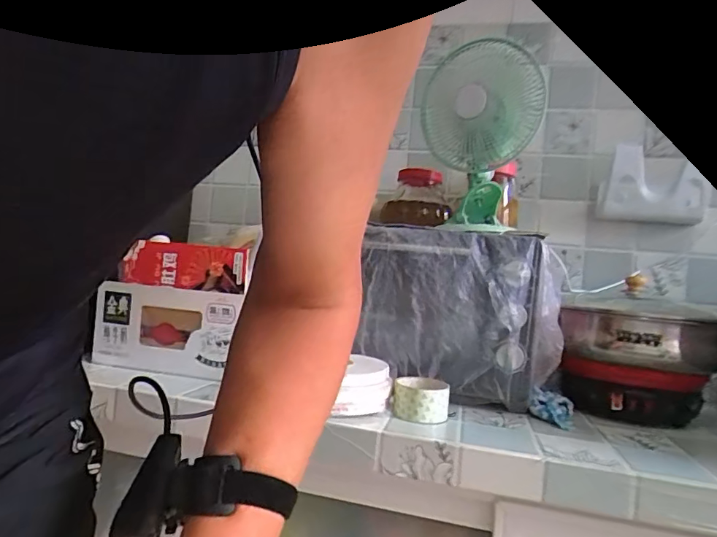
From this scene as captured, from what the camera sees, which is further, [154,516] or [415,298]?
[415,298]

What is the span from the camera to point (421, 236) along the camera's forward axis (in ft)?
2.561

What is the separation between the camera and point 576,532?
1.961 feet

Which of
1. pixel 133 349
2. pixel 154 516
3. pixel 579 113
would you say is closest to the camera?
pixel 154 516

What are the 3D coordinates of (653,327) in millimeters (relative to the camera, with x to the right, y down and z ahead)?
(481, 97, 796)

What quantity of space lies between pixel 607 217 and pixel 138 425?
0.914 m

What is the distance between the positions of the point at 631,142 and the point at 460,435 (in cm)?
64.6

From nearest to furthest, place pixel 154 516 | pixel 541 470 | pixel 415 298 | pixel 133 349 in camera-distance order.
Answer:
pixel 154 516 < pixel 541 470 < pixel 415 298 < pixel 133 349

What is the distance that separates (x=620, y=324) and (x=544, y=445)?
0.827 ft

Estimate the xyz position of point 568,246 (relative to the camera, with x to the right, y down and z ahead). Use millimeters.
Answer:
(433, -44, 1006)

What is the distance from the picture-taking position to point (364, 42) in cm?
25.2

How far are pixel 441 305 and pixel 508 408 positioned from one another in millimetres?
194

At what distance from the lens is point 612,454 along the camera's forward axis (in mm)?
621

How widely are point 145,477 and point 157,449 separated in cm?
2.1

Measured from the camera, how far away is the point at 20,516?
0.321 meters

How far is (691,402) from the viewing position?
28.94 inches

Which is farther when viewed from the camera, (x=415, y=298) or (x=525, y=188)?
(x=525, y=188)

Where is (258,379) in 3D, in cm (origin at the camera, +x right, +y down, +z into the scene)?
(-7.0, 7.8, 34.1)

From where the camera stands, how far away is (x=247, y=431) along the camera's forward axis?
32.6cm

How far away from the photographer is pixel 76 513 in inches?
14.53

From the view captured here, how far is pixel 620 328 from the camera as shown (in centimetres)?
75.2

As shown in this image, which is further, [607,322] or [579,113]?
[579,113]

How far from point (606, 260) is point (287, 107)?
2.734 feet
